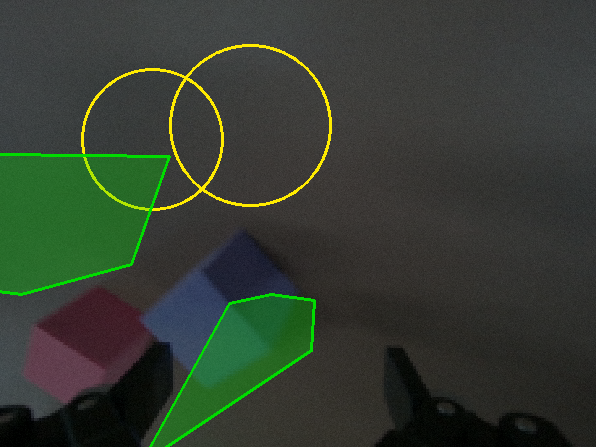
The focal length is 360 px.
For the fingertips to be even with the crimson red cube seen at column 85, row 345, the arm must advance 9.1 cm.
